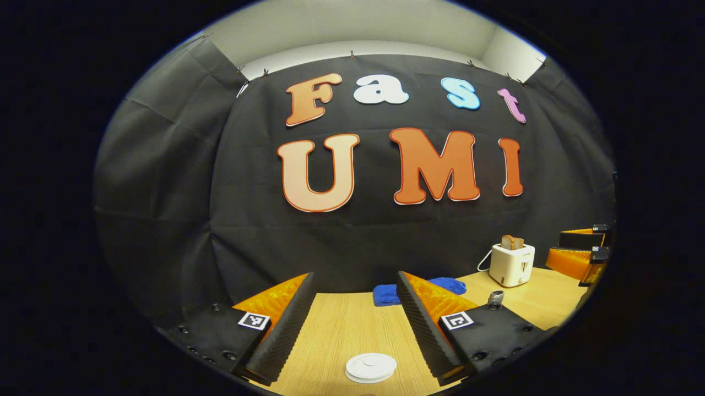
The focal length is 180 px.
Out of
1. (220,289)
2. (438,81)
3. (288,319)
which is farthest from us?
(438,81)

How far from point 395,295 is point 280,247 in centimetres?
48.7

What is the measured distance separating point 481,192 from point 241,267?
105.4 centimetres

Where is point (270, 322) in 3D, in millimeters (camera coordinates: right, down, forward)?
(-43, 72, 63)

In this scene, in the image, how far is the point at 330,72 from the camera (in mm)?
687

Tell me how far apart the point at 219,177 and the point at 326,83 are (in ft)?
2.318

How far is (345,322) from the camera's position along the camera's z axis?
41.9 cm

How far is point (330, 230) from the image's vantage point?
0.643 metres

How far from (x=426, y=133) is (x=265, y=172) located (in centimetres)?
67.5

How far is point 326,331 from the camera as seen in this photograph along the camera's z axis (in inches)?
14.44

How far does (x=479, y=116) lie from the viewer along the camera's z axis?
1.882 feet

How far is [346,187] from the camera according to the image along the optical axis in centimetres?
64.1

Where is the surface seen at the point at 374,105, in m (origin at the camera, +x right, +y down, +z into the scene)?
(0.094, -0.468, 0.649)

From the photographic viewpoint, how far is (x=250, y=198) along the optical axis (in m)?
0.639

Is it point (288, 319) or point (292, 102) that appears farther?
point (292, 102)

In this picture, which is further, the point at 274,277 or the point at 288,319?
the point at 274,277

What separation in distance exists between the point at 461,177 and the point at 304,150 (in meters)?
0.626

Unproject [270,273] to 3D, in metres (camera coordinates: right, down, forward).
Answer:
(-0.350, 0.345, 0.631)

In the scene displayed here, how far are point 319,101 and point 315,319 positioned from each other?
0.971 meters

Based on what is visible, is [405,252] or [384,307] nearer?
[384,307]

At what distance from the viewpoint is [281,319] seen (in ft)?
0.230

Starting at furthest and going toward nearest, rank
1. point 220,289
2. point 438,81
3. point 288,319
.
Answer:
1. point 438,81
2. point 220,289
3. point 288,319

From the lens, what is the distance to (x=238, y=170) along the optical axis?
0.635 metres
